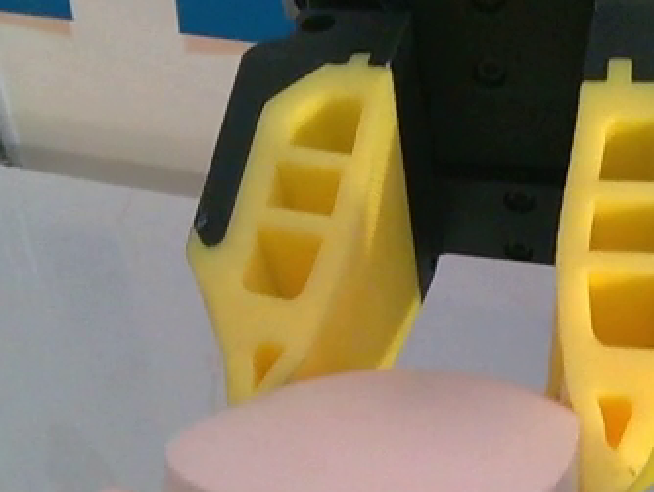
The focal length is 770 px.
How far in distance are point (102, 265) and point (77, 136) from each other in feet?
0.838

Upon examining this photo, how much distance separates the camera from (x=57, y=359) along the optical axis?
0.546m

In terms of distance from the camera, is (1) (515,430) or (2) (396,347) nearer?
(1) (515,430)

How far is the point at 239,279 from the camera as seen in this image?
112 mm

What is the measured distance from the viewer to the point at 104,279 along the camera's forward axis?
2.062 ft

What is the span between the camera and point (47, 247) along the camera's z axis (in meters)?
0.671

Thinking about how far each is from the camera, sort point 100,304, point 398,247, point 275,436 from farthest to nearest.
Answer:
1. point 100,304
2. point 398,247
3. point 275,436

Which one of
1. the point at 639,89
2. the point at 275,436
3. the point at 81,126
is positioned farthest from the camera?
the point at 81,126

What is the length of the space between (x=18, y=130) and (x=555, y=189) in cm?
81.9

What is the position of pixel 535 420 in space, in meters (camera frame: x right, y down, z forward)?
(0.022, 0.018, 0.079)

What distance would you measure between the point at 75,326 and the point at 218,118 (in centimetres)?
28.3

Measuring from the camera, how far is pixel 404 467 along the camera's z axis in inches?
2.58

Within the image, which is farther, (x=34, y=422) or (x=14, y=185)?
(x=14, y=185)

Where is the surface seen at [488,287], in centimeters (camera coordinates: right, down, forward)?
(13.0, 3.3, 60.8)

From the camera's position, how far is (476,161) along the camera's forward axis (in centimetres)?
15.6

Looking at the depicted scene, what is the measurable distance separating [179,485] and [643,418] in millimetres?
56

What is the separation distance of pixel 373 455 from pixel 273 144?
64 mm

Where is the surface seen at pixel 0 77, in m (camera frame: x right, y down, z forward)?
(-0.333, -0.172, 0.843)

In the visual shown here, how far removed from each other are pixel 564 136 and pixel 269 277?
66 mm

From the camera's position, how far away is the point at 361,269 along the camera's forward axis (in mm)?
113

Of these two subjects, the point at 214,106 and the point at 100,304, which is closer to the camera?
the point at 100,304

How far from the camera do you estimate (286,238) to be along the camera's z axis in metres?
0.114

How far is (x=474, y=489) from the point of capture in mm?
61
